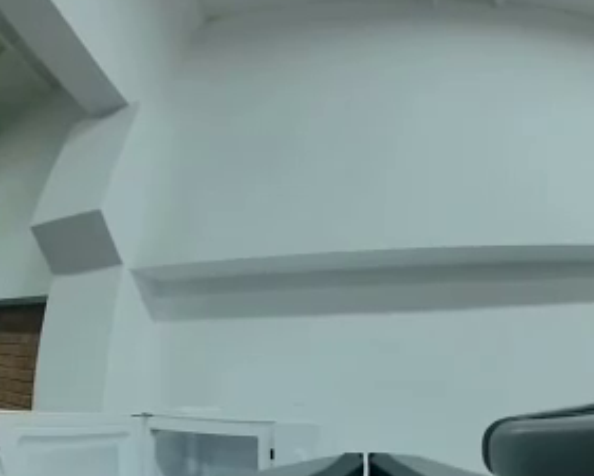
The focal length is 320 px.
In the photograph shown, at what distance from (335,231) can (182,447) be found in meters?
0.787

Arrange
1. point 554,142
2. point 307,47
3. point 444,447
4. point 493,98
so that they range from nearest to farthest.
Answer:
point 444,447
point 554,142
point 493,98
point 307,47

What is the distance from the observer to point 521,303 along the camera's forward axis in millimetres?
864

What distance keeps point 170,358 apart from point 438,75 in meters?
1.566

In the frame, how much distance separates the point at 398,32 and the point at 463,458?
6.118 ft

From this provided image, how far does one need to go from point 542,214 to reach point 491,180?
205 mm

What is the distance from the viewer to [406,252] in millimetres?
934

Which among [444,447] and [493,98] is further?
[493,98]

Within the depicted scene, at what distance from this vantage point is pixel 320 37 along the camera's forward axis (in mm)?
1567

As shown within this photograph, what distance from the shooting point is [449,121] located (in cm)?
110.7

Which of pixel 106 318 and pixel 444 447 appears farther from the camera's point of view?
pixel 106 318

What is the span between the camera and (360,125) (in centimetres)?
118.6

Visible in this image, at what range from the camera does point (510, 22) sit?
139.7 centimetres

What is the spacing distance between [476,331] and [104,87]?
5.536 feet

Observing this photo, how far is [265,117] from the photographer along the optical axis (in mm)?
1331

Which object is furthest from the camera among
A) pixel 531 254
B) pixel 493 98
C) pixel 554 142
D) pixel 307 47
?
pixel 307 47

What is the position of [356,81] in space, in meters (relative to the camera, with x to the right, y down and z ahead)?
(0.228, -0.676, 1.322)

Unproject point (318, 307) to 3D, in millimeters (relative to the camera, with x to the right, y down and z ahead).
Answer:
(67, 233, 1052)

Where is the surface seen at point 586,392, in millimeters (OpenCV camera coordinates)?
(909, 467, 663)

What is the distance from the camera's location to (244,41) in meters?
1.714

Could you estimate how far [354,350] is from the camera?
3.126 ft

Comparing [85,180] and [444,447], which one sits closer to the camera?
[444,447]

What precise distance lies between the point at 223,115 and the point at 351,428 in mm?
1332
